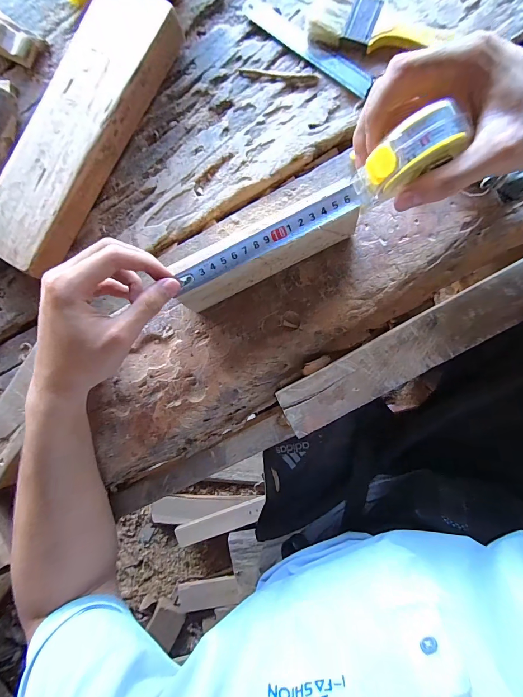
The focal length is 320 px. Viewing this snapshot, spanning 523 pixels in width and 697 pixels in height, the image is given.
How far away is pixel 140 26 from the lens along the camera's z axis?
0.303 meters

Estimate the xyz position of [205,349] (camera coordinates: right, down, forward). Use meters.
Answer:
(-0.058, 0.001, 0.327)

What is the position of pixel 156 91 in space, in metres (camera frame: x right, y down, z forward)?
(-0.109, -0.267, 0.339)

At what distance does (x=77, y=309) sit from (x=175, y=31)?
0.299 metres

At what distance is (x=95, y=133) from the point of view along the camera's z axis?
308mm

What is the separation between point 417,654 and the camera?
205 mm

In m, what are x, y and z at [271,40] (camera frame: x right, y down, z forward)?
(0.010, -0.307, 0.327)

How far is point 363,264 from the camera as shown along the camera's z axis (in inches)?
12.14

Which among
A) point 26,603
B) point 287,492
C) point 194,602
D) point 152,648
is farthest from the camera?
point 194,602

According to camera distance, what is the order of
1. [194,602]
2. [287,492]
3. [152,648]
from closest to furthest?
[152,648] < [287,492] < [194,602]

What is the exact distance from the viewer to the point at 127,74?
1.007 feet

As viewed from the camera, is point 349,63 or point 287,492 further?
point 287,492

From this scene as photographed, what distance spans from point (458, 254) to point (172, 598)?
4.127 feet

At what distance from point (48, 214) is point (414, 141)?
1.052ft

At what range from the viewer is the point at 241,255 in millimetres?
264

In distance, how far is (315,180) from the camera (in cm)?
32.5

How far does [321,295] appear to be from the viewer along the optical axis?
313mm

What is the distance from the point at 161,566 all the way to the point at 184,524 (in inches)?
7.74

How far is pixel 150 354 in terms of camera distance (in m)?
0.338

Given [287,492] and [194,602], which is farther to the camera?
[194,602]

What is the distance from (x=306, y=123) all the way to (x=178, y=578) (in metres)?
1.268

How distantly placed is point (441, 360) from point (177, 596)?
46.21 inches
